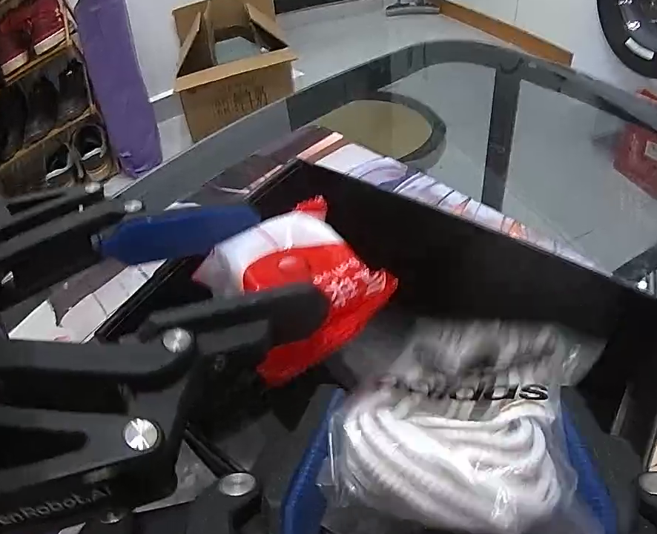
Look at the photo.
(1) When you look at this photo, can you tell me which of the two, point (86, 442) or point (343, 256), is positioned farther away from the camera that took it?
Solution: point (343, 256)
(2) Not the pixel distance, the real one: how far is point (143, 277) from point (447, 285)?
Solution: about 0.196 m
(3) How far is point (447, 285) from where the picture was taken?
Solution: about 0.190 m
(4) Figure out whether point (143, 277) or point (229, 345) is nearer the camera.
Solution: point (229, 345)
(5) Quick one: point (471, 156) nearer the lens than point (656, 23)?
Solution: yes
